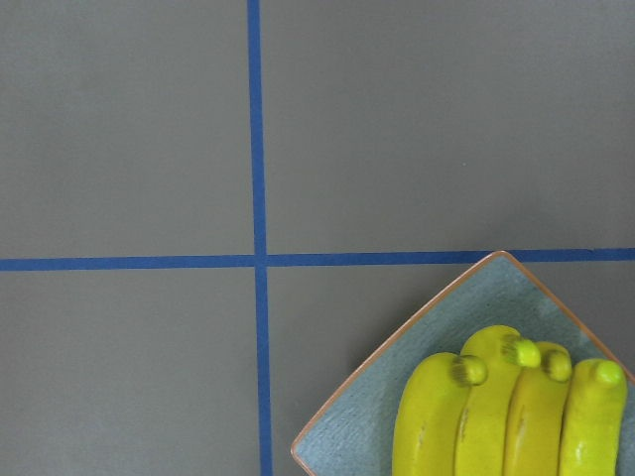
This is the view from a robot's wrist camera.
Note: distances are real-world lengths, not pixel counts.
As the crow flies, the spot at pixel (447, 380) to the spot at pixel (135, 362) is 26 cm.
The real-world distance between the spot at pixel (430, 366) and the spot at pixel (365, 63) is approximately 24 cm.
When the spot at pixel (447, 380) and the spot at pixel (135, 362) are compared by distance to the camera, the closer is the spot at pixel (447, 380).
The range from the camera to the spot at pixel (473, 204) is 38 cm.
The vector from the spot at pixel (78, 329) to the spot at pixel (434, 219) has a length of 31 cm.
